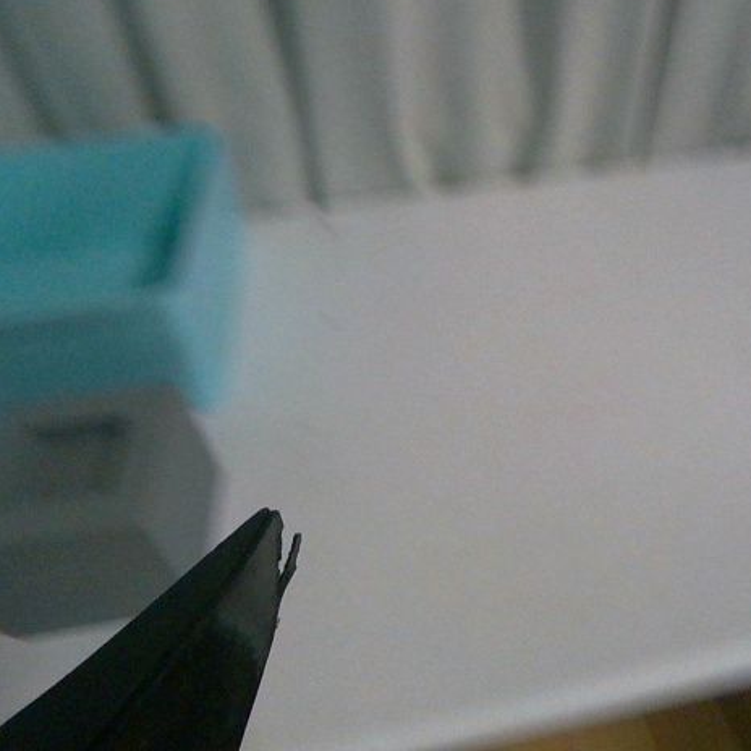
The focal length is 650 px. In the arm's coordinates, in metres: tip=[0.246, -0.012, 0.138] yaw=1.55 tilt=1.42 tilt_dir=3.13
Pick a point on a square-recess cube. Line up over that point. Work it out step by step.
Square-recess cube: pixel (84, 510)
Where the gripper would land: below the picture
Error right in the picture: about -0.191 m
Error up in the picture: about 0.123 m
Picture right, in the arm's axes = (cos(yaw), sin(yaw)) = (cos(1.55), sin(1.55)) = (0.021, 1.000)
Picture up, in the arm's axes = (-sin(yaw), cos(yaw)) = (-1.000, 0.021)
Move = error right * picture right + error up * picture up = -0.191 * (0.021, 1.000) + 0.123 * (-1.000, 0.021) = (-0.127, -0.188) m
Target = tip + move = (0.246, -0.012) + (-0.127, -0.188) = (0.119, -0.200) m
Distance to move = sqrt((-0.127)^2 + (-0.188)^2) = 0.227 m
Lined up to begin with (within 0.02 m)? 0.227 >= 0.02, so no
